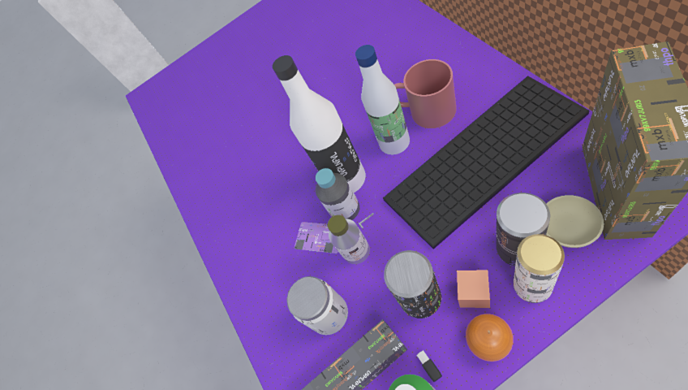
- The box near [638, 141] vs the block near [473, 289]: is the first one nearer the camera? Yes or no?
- yes
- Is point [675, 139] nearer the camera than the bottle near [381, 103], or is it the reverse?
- point [675, 139]
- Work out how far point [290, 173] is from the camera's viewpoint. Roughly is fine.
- 872 mm
